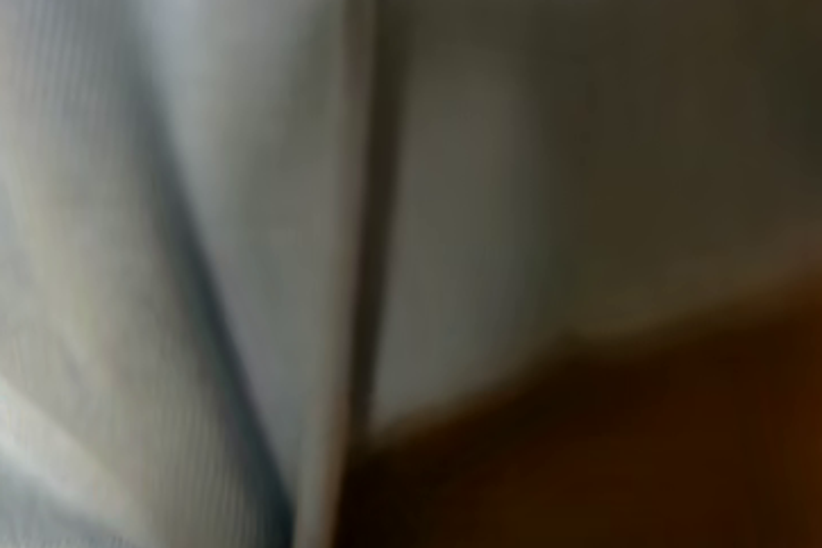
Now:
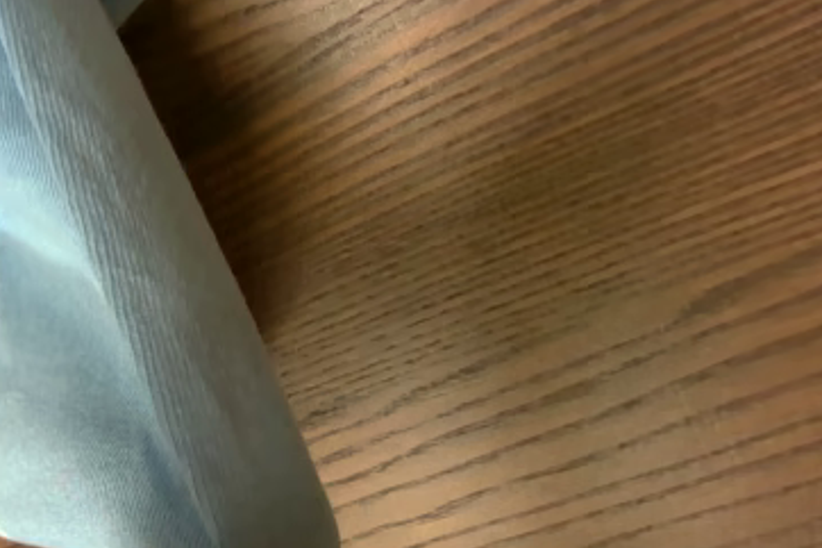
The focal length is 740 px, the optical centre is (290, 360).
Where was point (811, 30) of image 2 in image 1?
out of view
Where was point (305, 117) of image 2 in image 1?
out of view
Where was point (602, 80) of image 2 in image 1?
out of view
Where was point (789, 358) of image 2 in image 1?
out of view
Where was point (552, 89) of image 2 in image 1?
out of view
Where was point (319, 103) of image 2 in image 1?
out of view
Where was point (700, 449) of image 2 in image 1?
out of view
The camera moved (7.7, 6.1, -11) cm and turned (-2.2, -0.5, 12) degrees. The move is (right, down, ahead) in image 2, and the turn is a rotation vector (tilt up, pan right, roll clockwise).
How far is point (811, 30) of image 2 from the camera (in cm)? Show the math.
In image 1: out of view, so can't triangulate
Estimated depth: about 15.3 cm
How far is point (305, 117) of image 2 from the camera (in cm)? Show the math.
In image 1: out of view, so can't triangulate
Estimated depth: about 17.9 cm
